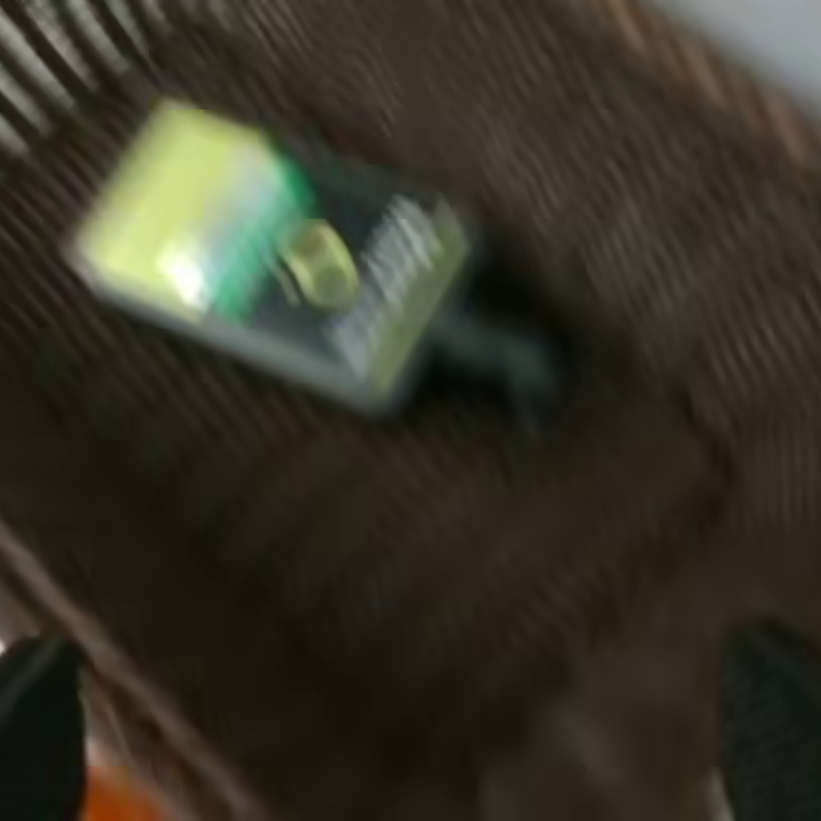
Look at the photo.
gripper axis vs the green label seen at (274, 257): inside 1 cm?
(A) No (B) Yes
A
